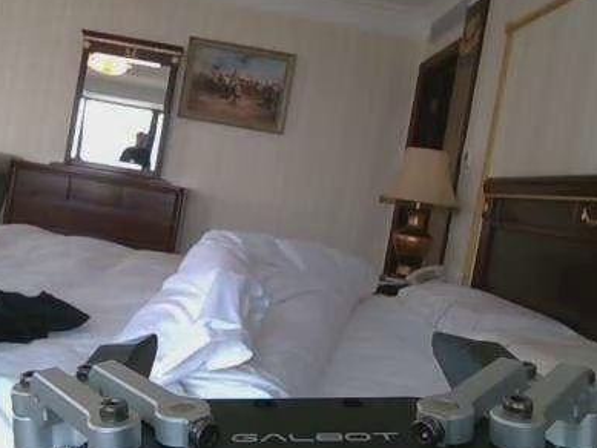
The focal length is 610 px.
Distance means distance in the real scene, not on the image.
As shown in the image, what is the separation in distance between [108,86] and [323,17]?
1.649m

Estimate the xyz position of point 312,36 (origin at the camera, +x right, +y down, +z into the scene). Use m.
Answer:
(0.098, -1.388, 4.439)

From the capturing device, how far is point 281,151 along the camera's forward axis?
4.464 meters

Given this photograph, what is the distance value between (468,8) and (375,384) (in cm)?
295.3

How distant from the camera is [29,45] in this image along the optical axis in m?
4.202

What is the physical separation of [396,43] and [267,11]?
0.986 metres

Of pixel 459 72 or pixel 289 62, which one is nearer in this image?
pixel 459 72

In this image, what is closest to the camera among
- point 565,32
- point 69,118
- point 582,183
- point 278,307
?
point 278,307

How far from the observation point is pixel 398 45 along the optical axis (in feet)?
14.822

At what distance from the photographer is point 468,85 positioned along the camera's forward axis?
3.456 meters

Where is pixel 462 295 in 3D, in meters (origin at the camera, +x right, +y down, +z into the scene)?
(0.632, 0.275, 2.389)

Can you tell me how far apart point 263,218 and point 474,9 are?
78.73 inches

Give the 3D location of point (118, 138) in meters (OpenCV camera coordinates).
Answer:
(-1.300, -0.617, 4.296)

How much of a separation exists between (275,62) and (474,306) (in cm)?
280.6

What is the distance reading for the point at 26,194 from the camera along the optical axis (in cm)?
384.2

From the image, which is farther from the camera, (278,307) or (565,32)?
(565,32)

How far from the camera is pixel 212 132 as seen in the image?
14.425 feet

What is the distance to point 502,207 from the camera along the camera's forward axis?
2732 mm

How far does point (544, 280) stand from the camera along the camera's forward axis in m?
2.309

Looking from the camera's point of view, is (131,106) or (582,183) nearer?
(582,183)

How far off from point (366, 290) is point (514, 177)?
95.4cm

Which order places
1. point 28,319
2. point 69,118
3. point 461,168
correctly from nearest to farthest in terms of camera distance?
point 28,319
point 461,168
point 69,118

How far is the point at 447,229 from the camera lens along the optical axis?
3.459m
